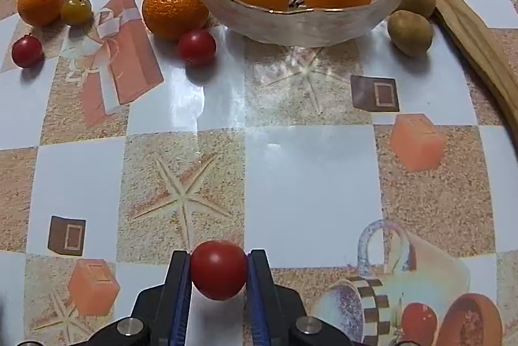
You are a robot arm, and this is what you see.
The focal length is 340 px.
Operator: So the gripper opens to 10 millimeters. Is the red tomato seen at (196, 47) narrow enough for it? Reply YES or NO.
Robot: NO.
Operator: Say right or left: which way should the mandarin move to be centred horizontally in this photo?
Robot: Right.
